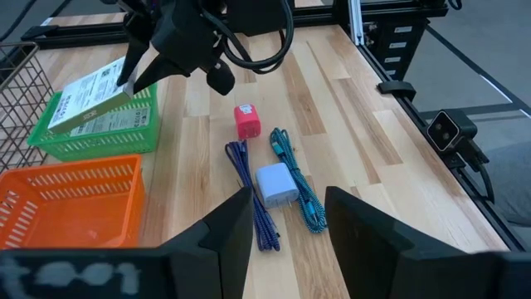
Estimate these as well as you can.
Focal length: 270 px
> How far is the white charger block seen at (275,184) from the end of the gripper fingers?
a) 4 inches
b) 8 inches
b
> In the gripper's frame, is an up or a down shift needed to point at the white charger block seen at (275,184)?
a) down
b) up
a
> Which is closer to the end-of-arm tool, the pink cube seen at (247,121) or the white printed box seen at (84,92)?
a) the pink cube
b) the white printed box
a
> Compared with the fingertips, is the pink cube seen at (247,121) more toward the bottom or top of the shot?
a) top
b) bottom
a
